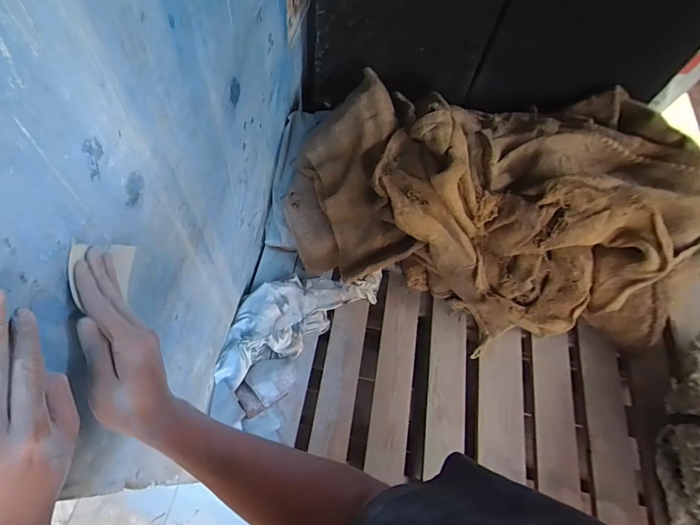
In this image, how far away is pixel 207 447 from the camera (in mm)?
364

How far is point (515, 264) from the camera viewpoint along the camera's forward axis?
89.2 cm

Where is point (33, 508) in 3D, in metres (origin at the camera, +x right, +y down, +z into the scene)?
(-0.216, 0.168, 0.246)

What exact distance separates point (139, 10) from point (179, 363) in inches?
18.99

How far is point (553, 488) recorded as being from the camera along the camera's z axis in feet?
2.746

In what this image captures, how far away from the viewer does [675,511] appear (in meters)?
0.805

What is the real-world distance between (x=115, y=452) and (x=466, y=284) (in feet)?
2.435

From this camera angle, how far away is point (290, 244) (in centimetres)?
99.8

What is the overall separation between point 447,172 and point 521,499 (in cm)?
62.4

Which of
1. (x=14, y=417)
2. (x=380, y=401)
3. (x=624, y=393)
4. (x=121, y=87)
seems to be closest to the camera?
(x=14, y=417)

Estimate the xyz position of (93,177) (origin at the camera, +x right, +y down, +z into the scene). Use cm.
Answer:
(-22.9, -7.6, 32.6)

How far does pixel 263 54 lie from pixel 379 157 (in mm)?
315

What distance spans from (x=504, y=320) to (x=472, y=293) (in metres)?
0.102

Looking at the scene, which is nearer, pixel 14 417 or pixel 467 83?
pixel 14 417

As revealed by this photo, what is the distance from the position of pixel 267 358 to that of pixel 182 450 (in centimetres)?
53.8

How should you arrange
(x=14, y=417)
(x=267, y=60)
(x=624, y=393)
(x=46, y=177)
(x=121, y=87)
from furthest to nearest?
(x=624, y=393) > (x=267, y=60) > (x=121, y=87) > (x=46, y=177) > (x=14, y=417)

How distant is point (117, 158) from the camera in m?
0.355

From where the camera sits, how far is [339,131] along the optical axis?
926 millimetres

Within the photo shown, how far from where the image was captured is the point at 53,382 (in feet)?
0.906

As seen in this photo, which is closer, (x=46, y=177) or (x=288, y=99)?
(x=46, y=177)

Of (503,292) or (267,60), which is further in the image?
(503,292)

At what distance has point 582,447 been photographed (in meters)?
0.919

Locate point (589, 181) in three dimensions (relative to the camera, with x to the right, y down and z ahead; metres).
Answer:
(0.480, -0.165, 0.868)
